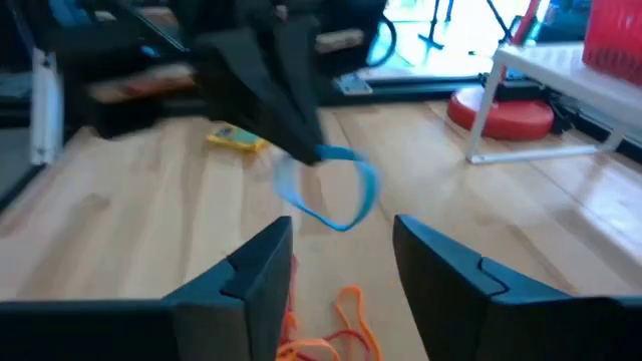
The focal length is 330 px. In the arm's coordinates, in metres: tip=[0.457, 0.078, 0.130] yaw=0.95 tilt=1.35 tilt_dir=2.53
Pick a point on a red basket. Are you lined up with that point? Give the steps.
Red basket: at (614, 34)
Where the gripper would land if lowered straight down: below the picture
Gap right in the picture ≈ 0.220 m
Gap up in the picture ≈ 0.192 m
Picture right, in the arm's axes = (cos(yaw), sin(yaw)) = (cos(0.95), sin(0.95)) = (0.582, 0.813)
Picture up, in the arm's axes = (-sin(yaw), cos(yaw)) = (-0.813, 0.582)
Move = gap right · picture right + gap up · picture up = 0.220 · (0.582, 0.813) + 0.192 · (-0.813, 0.582) = (-0.028, 0.291) m
Target = tip + move = (0.457, 0.078) + (-0.028, 0.291) = (0.429, 0.369) m
Length of the move = √((-0.028)² + 0.291²) = 0.292 m
Lined up (within 0.02 m)? 0.292 ≥ 0.02, so no
